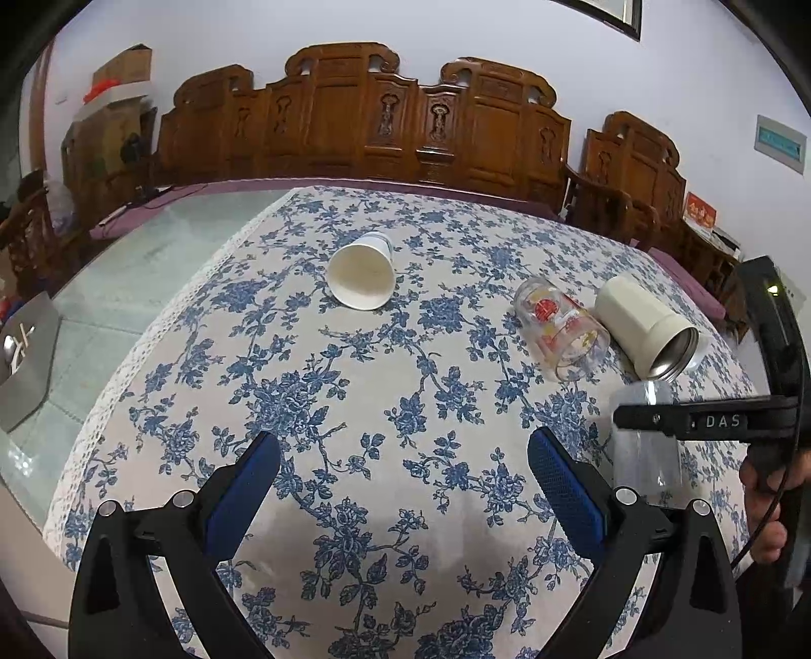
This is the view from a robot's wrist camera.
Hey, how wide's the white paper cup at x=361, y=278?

68 mm.

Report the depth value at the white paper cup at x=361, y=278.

303 mm.

